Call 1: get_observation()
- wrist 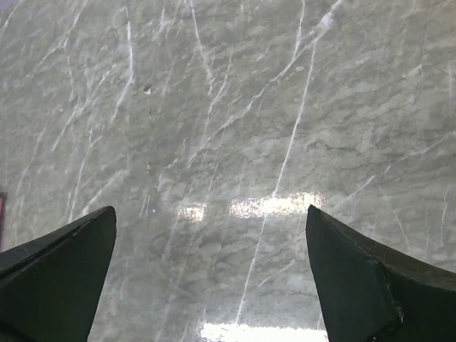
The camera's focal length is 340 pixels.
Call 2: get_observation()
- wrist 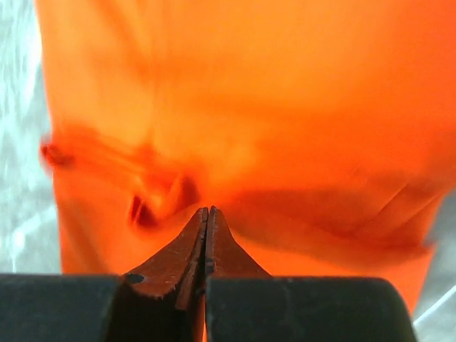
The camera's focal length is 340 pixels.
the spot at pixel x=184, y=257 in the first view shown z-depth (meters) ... 0.373
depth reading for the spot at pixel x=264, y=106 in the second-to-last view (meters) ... 0.363
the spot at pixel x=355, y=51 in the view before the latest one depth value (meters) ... 0.328
